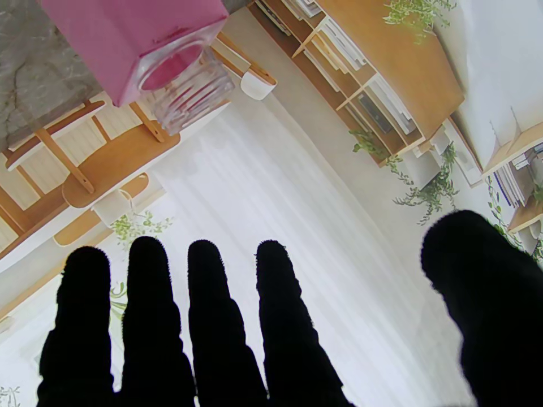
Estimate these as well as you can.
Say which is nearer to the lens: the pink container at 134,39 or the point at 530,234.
The pink container at 134,39

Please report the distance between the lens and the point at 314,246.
464 mm

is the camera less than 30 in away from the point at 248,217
Yes

